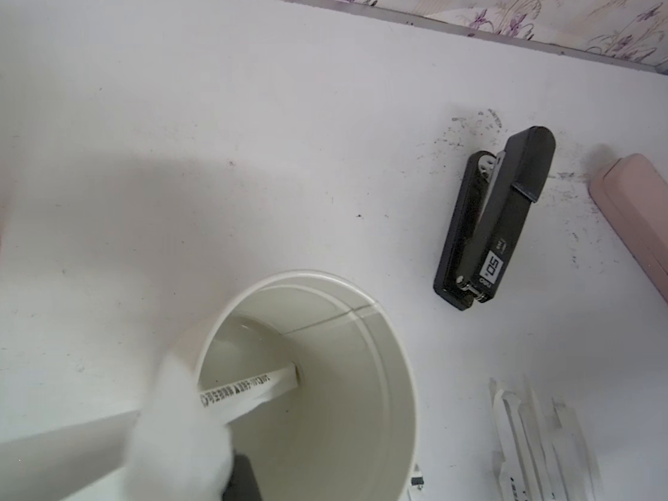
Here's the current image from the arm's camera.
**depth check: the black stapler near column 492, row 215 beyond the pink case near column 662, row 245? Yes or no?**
No.

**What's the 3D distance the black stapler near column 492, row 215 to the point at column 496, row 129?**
Around 0.144 m.

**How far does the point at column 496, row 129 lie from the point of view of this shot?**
Around 0.458 m.

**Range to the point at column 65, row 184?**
Around 0.224 m.

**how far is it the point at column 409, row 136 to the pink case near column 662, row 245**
Around 0.271 m.

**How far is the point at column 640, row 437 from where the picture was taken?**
Around 0.424 m.

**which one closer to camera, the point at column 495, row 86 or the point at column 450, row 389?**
The point at column 450, row 389.

